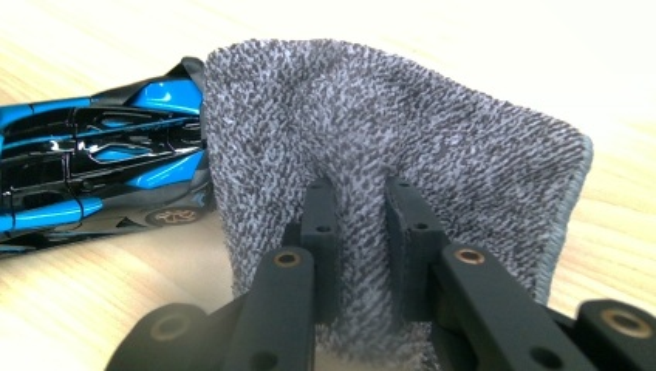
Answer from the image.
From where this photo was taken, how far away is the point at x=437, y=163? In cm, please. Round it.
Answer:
10 cm
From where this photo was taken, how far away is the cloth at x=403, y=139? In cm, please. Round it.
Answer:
10 cm
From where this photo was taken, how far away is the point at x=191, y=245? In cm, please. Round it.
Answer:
15 cm
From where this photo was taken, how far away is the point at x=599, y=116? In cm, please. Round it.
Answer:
18 cm
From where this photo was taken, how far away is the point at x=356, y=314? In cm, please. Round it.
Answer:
9 cm
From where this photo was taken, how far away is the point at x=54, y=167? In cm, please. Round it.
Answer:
13 cm
